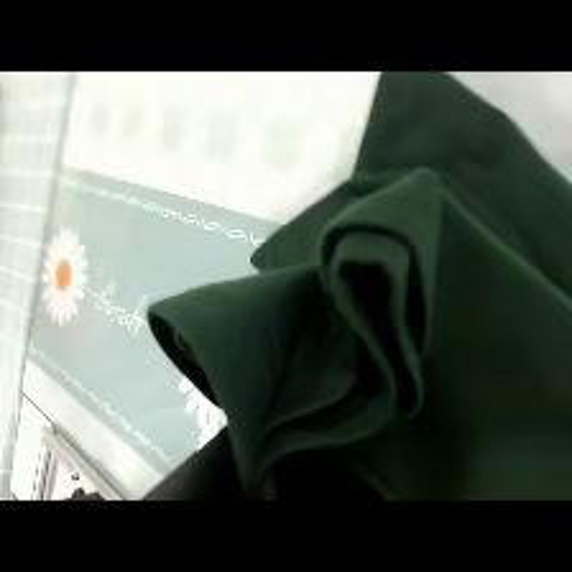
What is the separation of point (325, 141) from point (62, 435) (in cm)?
49.0

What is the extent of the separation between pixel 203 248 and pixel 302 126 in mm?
141

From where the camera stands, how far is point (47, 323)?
29.72 inches

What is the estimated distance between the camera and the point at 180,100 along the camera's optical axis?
0.559m

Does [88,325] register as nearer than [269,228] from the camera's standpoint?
No

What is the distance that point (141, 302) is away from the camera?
0.599m

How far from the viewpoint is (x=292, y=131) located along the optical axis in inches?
18.20

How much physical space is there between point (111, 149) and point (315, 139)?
0.957 feet

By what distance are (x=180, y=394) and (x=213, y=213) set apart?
17.2 cm

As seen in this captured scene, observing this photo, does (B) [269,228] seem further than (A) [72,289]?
No

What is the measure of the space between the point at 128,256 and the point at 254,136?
7.94 inches

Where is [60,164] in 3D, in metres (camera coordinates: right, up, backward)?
(-0.236, 0.193, -0.735)

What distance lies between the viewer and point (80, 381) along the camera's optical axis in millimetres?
692

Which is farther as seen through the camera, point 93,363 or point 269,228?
point 93,363

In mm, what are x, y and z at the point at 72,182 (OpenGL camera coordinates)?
(-212, 165, -710)

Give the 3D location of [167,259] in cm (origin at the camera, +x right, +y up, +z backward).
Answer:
(-7.8, 5.8, -56.9)

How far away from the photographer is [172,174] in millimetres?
565

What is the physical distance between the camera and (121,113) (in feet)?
2.079

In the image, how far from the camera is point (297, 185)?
0.451 m

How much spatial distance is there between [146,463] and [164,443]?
0.132 feet

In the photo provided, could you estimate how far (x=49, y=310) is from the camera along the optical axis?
75.0 cm
